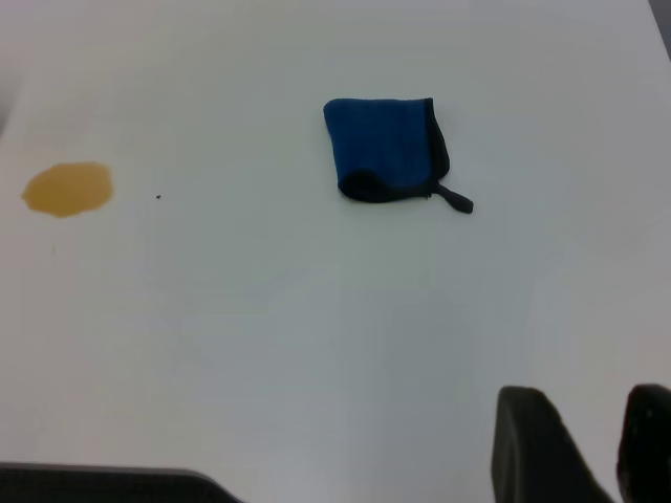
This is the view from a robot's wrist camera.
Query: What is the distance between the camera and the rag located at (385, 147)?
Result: I'd estimate 24 inches.
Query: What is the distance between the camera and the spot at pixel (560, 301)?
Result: I'd estimate 21 inches.
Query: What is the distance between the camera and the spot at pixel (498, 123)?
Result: I'd estimate 25 inches.
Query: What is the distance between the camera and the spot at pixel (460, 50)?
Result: I'd estimate 28 inches.
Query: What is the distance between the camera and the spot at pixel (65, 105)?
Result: I'd estimate 26 inches.
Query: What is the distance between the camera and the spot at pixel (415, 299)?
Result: I'd estimate 21 inches.
